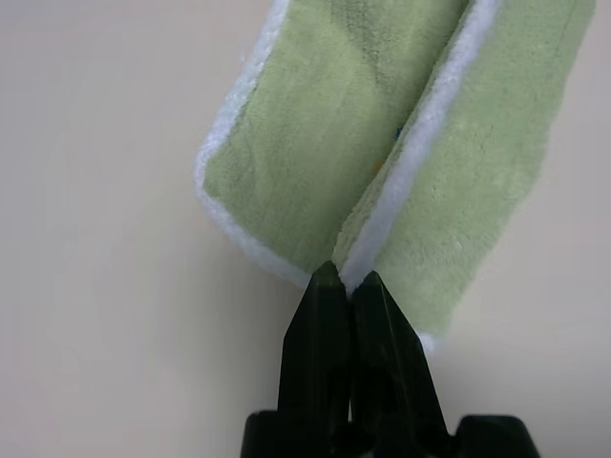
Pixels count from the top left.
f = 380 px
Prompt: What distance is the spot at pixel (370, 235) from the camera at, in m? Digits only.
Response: 0.112

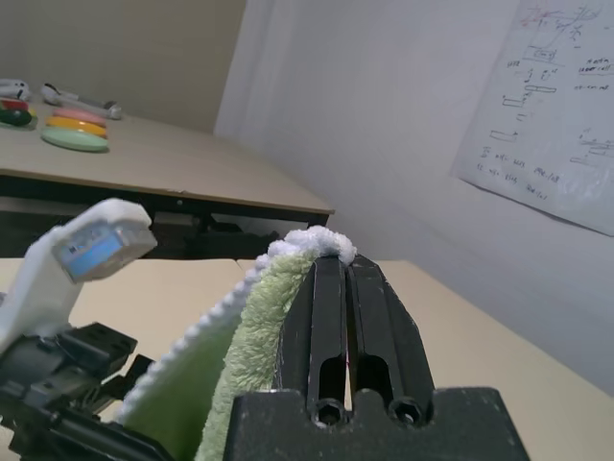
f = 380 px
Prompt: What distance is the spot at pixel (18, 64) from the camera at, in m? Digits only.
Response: 1.736

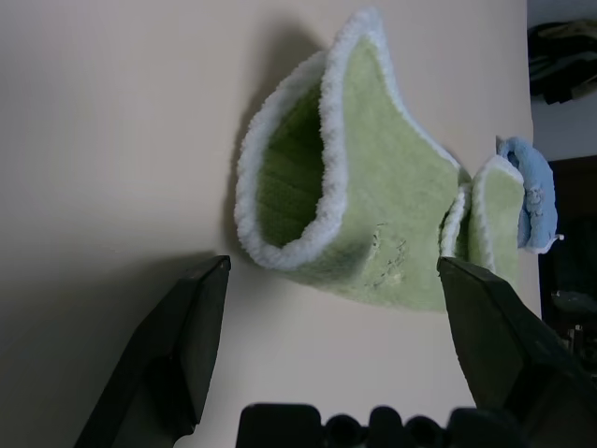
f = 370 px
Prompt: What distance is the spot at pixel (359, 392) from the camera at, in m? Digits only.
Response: 0.230

